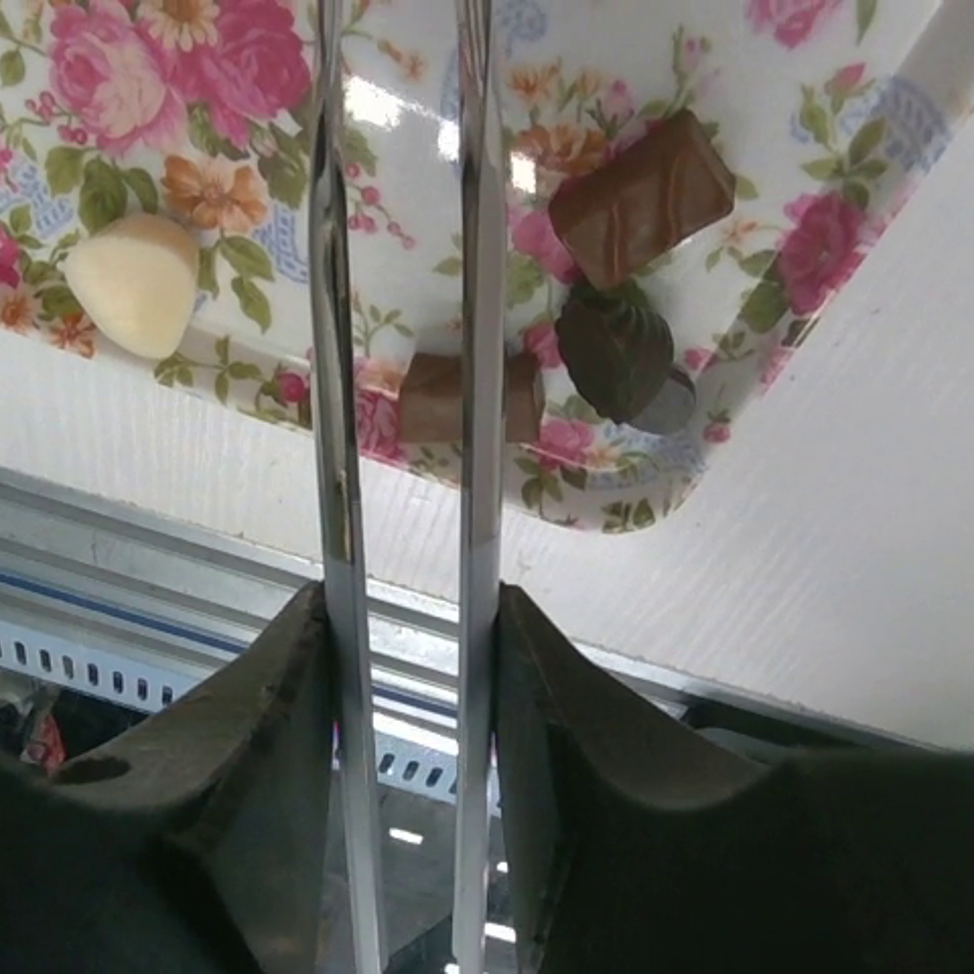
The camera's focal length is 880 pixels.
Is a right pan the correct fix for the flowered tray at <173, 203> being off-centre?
No.

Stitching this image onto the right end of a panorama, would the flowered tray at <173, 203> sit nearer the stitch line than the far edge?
Yes.

